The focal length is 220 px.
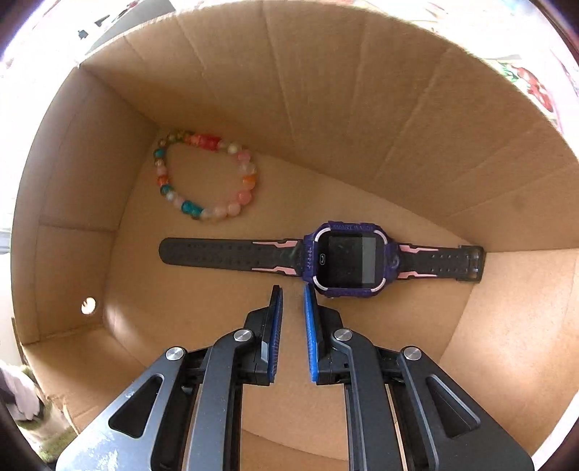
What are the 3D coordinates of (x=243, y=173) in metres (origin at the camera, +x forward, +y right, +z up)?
(0.157, -0.038, 0.047)

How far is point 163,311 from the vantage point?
0.537ft

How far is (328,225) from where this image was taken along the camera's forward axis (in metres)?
0.127

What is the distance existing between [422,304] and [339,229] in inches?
3.55

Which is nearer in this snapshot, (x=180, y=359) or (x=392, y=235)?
(x=180, y=359)

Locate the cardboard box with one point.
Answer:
[380,120]

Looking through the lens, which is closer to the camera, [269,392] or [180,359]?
[180,359]

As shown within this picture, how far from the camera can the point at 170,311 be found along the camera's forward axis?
16.3cm

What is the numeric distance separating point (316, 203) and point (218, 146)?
0.295ft

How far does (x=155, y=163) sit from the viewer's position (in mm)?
167

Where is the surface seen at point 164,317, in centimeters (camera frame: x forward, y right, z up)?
(16.4, -11.6, -7.0)

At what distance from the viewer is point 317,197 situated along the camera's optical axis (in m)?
0.152

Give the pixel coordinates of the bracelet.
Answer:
(206, 178)

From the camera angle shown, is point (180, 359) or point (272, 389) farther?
point (272, 389)

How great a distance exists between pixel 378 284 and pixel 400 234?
4.3 cm

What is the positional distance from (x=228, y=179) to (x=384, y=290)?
5.49 inches

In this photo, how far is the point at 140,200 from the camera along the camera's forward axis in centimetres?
17.2

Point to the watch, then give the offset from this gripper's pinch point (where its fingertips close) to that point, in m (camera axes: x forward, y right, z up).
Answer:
[347, 259], offset (0.001, 0.030, 0.023)

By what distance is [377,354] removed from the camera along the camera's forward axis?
2.76 inches

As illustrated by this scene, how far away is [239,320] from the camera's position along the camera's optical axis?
154 millimetres
